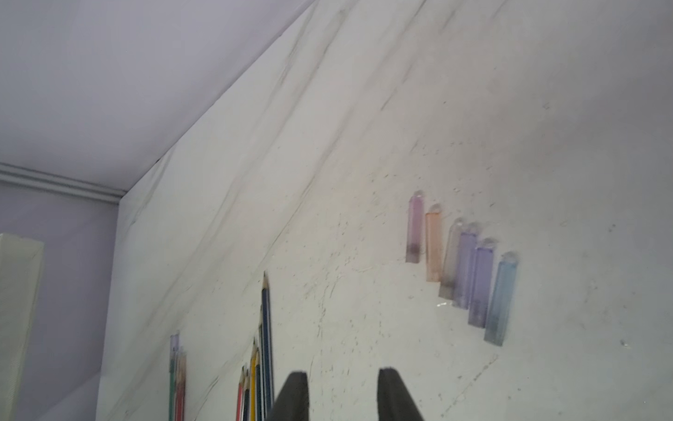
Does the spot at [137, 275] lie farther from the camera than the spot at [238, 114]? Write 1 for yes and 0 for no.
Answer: 1
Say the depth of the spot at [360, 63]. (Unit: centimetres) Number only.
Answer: 31.5
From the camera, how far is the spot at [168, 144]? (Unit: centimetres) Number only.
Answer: 66.3
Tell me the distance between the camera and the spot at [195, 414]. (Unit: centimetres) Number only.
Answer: 39.4
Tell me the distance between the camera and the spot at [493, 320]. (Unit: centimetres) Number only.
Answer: 19.4
